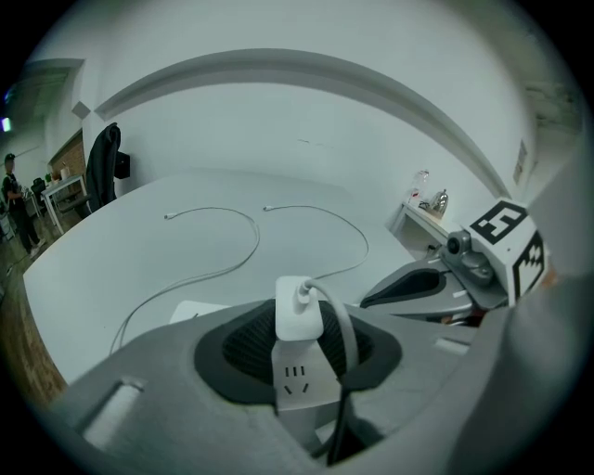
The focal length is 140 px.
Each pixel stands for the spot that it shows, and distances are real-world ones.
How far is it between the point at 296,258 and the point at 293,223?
132 mm

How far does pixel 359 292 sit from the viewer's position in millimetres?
215

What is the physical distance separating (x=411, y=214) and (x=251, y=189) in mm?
1123

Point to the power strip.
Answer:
(295,382)

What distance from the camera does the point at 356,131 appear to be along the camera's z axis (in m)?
0.749

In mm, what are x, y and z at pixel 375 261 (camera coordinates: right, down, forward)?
(182, 61, 292)

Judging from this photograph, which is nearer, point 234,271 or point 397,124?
point 234,271

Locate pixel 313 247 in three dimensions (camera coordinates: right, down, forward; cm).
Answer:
(3.8, 2.8, 30.0)

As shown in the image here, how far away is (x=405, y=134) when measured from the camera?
2.330 ft

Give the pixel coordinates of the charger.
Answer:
[299, 311]

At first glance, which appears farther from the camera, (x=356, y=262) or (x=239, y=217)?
(x=239, y=217)

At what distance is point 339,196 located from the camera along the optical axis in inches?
26.46

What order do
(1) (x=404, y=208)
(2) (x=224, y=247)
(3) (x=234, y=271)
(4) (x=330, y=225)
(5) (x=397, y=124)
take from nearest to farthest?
(3) (x=234, y=271) → (2) (x=224, y=247) → (4) (x=330, y=225) → (5) (x=397, y=124) → (1) (x=404, y=208)

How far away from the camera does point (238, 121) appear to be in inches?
29.19

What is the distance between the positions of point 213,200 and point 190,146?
870 mm

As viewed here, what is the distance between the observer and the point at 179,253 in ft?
0.698

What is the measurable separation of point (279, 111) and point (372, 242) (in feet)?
3.036

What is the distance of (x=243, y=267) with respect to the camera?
0.729 ft

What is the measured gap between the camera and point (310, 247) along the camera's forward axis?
299mm
